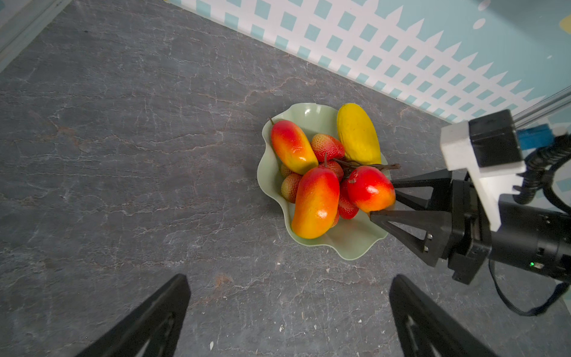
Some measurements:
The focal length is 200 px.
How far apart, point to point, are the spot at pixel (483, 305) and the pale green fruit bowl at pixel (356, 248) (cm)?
33.4 centimetres
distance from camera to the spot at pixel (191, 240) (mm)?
255 millimetres
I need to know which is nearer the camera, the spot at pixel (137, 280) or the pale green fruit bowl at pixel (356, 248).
the spot at pixel (137, 280)
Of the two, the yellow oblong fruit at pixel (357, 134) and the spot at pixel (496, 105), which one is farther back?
the spot at pixel (496, 105)
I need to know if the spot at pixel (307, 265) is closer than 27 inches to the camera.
yep
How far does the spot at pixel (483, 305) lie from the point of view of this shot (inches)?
15.2 inches
